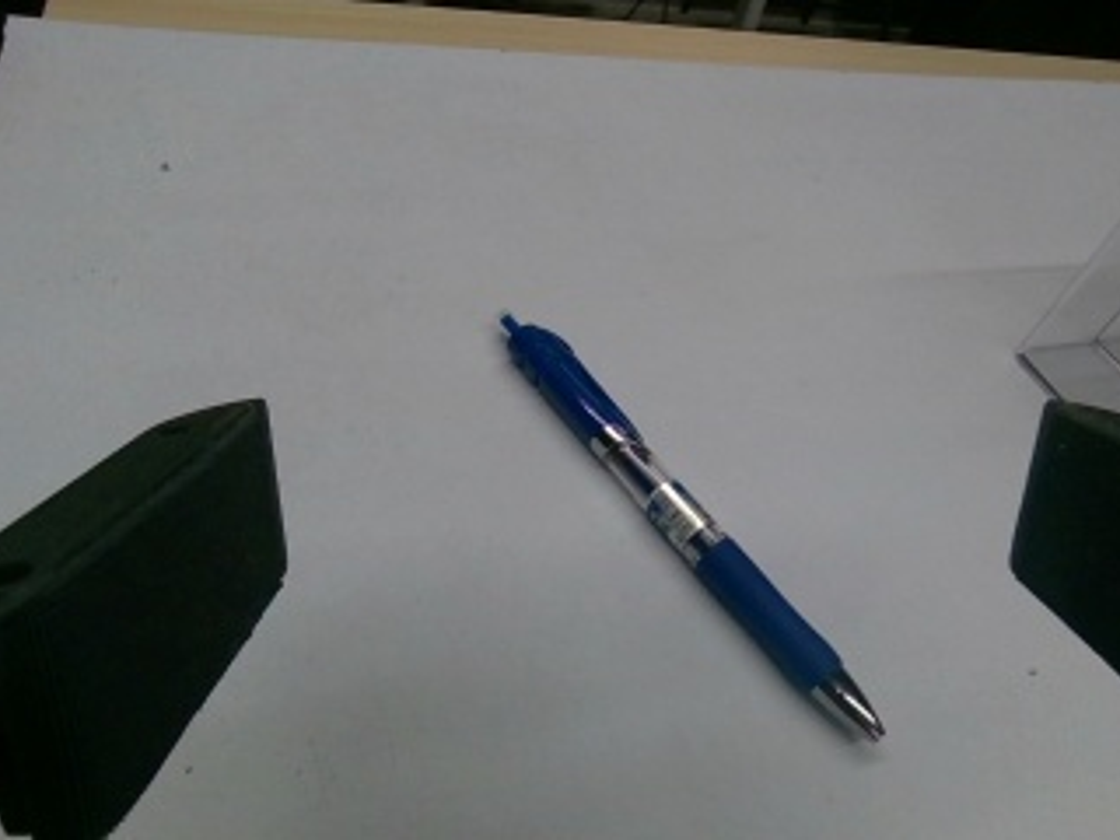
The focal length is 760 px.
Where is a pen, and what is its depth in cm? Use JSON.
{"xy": [736, 582], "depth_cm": 18.1}
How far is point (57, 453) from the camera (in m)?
0.178
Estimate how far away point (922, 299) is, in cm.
29.1
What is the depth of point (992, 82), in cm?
45.9
